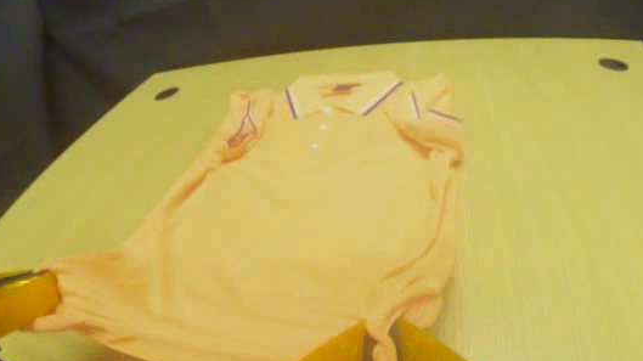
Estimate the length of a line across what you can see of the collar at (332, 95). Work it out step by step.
True span ≈ 16.0 cm
Endpoints: (286, 98), (393, 92)
Span in pixels = √((393 − 286)² + (98 − 92)²) = 107 px
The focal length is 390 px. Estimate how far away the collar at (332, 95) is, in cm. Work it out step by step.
Distance from the camera = focal length × true span / span in pixels = 390 × 16.0 / 107 = 58.3 cm
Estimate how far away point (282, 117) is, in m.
0.530
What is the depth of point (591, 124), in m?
0.441
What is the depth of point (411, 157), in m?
0.425
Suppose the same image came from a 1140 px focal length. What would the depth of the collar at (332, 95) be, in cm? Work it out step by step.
Distance from the camera = focal length × true span / span in pixels = 1140 × 16.0 / 107 = 170.5 cm
